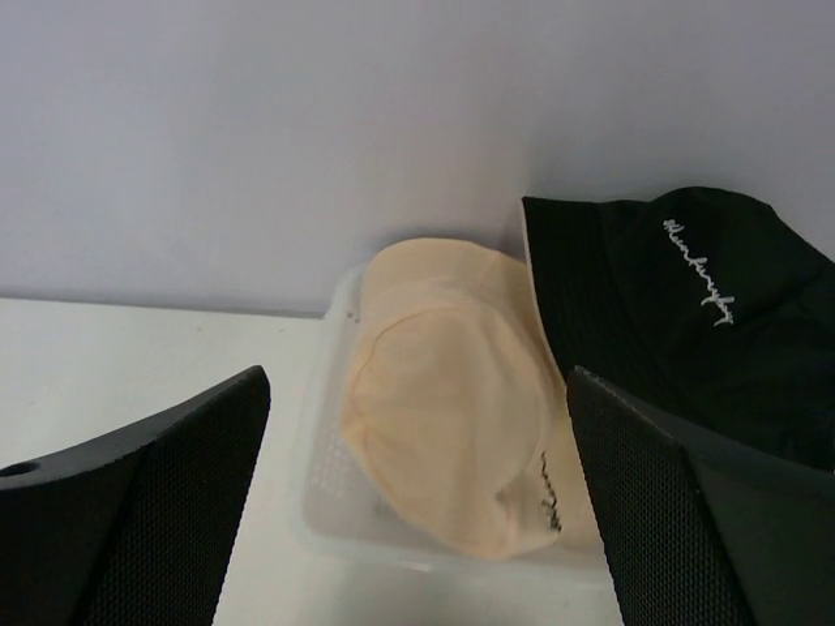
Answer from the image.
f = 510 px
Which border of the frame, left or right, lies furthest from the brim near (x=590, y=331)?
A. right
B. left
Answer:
B
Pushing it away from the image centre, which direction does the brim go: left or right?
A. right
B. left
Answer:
A
